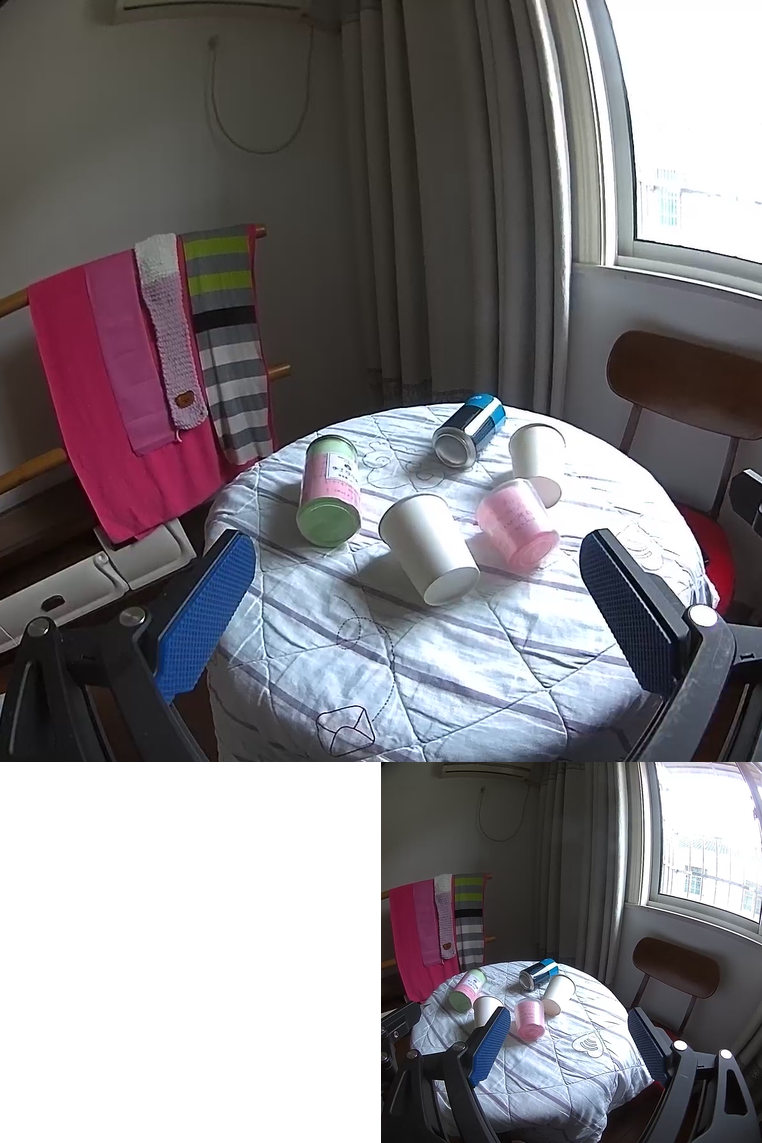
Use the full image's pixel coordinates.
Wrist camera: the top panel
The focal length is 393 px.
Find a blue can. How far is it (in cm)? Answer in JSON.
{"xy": [469, 430], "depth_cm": 48.7}
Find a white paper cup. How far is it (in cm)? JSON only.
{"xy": [429, 548], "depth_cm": 30.9}
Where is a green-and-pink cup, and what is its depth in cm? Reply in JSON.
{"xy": [330, 490], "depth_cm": 37.3}
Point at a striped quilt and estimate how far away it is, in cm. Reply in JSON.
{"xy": [398, 644], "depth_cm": 27.6}
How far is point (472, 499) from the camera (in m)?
0.446
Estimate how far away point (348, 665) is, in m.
0.257
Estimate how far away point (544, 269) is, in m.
0.880
